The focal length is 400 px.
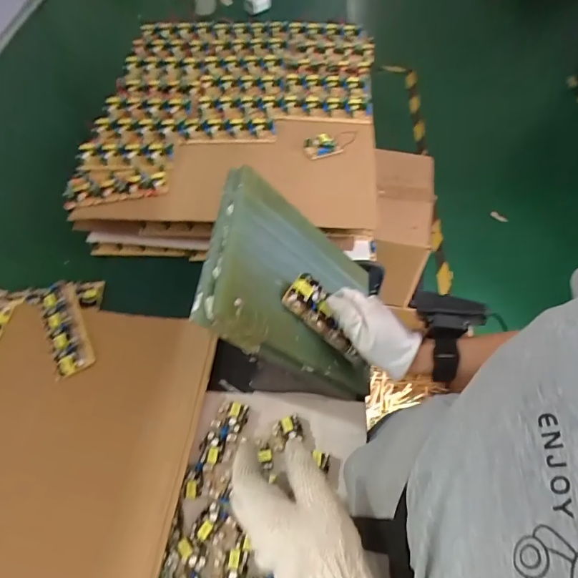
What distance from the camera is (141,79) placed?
0.676 m

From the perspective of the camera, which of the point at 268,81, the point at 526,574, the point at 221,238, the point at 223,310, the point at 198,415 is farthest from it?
the point at 268,81

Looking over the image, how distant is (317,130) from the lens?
624 mm

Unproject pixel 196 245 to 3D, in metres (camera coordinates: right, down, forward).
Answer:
(-0.137, -0.065, 0.596)

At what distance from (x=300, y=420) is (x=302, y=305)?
0.516 feet

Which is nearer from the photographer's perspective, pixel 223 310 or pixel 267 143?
pixel 223 310

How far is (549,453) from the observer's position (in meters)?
0.195

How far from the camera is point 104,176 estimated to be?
0.569 m

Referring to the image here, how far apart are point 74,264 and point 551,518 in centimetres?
72.1

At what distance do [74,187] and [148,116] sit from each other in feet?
0.586

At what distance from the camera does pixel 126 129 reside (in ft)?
2.040

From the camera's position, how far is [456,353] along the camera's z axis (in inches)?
15.95

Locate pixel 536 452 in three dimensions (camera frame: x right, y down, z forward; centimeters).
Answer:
(12.2, 8.1, 19.9)

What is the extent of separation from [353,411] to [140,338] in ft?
1.037

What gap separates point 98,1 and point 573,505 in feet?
3.437

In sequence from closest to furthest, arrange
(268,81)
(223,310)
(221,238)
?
(223,310) → (221,238) → (268,81)

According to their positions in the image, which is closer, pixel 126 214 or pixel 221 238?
pixel 221 238

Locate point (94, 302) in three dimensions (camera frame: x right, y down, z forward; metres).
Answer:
(-0.272, 0.019, 0.561)

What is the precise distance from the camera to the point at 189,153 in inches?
23.82

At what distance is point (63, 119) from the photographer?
0.594 meters

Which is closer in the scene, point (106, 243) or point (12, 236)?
point (106, 243)

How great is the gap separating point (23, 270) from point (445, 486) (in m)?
0.776

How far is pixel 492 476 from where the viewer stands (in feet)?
0.689
